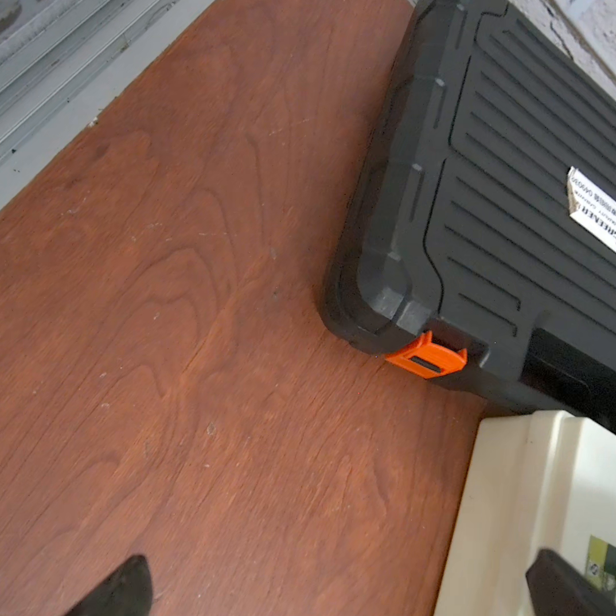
Input: Is the black case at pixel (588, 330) on the left or right of the gripper as seen in the photo?
Output: Right
Input: How far left or right of the fingertips is the orange latch at pixel (424, 357) (inches)?
Output: Right 1.9 in
Input: Determine the axial distance between the fingertips and the orange latch at pixel (424, 357). Answer in inches.
Output: Approximately 5.9 in
Input: Tool tip moves 3.2 in along its heading. Still short of the black case afterwards? True or false?
Output: True
